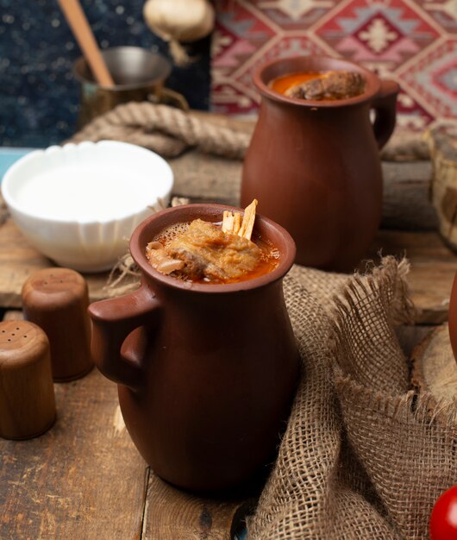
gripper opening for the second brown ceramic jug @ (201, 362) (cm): 10.9
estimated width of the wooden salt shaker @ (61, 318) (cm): 3.9
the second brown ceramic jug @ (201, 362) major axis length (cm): 15.8
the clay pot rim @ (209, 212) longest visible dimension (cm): 9.0
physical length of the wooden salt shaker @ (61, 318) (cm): 7.5
